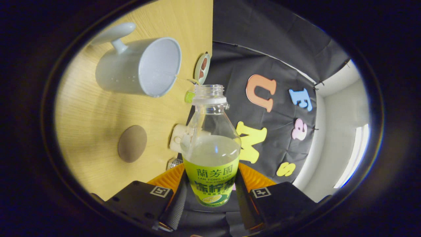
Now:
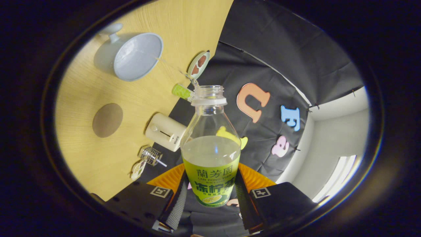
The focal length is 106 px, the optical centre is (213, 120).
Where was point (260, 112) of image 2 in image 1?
[271, 100]
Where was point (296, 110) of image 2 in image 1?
[304, 90]
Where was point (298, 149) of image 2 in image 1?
[316, 129]
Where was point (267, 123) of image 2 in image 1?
[280, 109]
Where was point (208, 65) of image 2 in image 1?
[210, 67]
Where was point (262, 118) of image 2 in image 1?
[275, 106]
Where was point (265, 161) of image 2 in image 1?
[288, 147]
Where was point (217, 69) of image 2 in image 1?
[219, 68]
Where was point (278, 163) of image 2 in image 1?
[301, 146]
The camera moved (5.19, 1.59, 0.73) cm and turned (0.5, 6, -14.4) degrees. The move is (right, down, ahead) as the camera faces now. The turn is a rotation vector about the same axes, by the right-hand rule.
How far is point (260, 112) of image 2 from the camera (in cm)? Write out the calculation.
Match in image 1: (271, 100)
Lens distortion: too large to triangulate
Depth ≈ 78.6 cm
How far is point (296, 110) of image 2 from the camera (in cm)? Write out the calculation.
Match in image 1: (304, 90)
Lens distortion: too large to triangulate
Depth ≈ 86.0 cm
